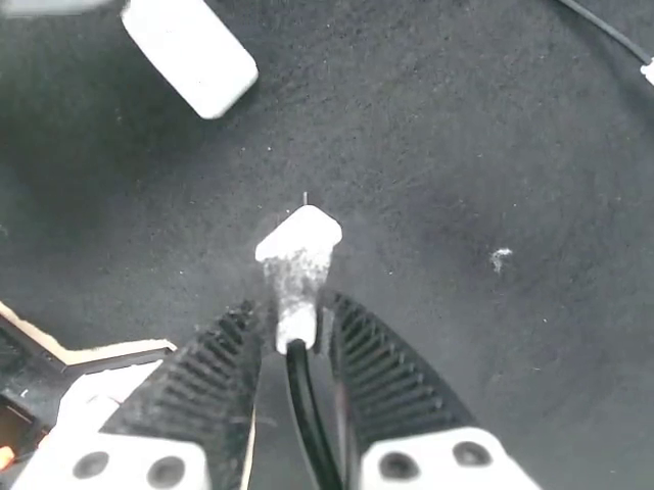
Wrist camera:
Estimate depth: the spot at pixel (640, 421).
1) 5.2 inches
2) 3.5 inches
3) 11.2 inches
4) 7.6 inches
3
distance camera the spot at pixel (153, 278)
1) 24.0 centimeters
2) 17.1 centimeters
1
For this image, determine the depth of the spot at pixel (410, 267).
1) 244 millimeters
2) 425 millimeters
1
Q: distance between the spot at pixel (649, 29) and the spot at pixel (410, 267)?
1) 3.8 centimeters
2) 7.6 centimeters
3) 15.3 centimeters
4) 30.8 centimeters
3
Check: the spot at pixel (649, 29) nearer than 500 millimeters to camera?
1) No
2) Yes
2
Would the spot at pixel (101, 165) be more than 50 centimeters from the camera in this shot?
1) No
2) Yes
1
